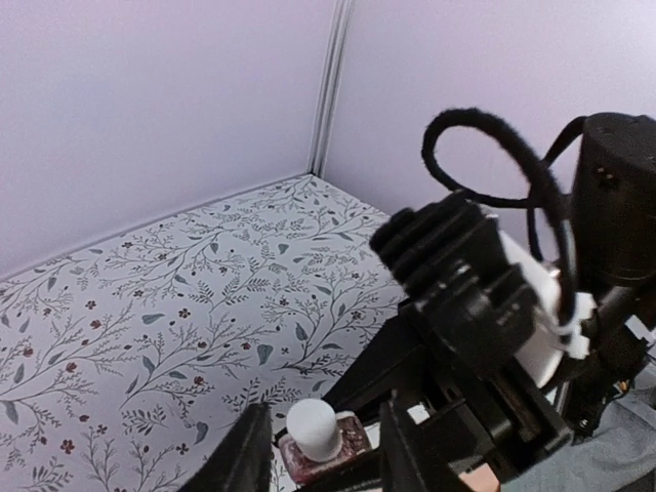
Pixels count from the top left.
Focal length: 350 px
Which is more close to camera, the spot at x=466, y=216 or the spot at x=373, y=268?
the spot at x=466, y=216
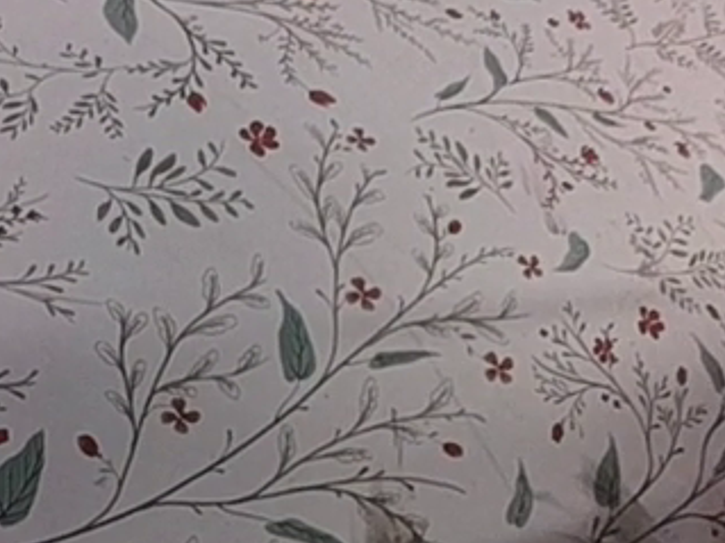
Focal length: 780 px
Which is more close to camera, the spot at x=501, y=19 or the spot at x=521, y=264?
the spot at x=521, y=264
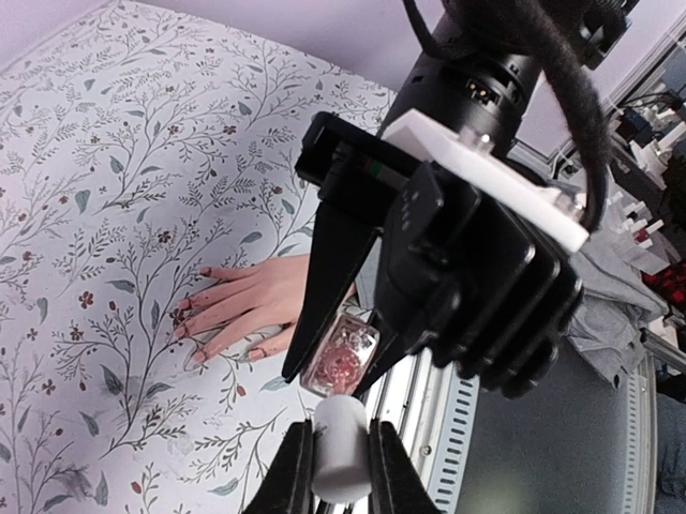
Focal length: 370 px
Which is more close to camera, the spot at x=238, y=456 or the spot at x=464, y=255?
the spot at x=464, y=255
